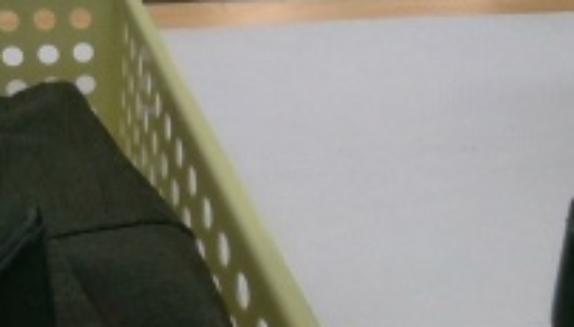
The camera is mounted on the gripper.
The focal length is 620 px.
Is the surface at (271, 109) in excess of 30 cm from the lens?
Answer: yes
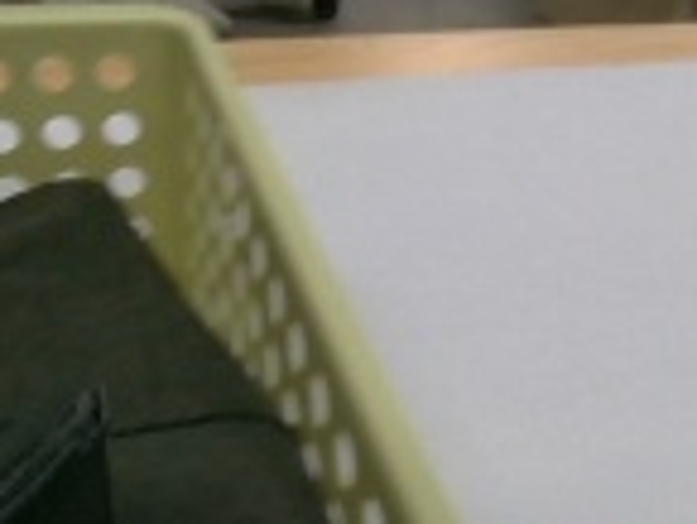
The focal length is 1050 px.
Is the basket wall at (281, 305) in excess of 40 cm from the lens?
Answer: no
